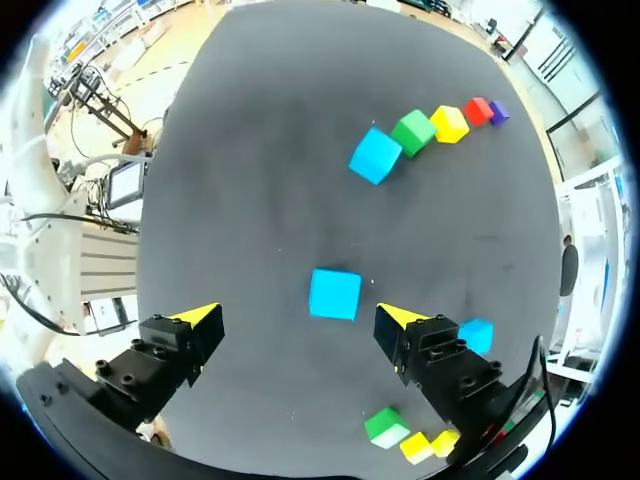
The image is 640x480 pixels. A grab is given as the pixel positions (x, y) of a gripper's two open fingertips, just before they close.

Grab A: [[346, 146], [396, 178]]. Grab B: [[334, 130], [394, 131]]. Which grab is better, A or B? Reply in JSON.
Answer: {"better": "A", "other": "slips"}

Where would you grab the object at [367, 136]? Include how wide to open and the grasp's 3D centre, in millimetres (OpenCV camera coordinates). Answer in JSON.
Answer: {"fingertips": [[346, 144], [397, 177]], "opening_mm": 52, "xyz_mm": [56, -61, 165]}

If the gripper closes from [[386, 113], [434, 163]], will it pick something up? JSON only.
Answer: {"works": true}

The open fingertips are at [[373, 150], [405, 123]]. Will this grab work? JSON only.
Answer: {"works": false, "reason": "finger_hits_object"}

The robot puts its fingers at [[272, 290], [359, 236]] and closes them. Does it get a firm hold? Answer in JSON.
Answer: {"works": false, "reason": "slips"}

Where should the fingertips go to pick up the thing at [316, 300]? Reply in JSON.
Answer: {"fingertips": [[295, 287], [366, 291]]}

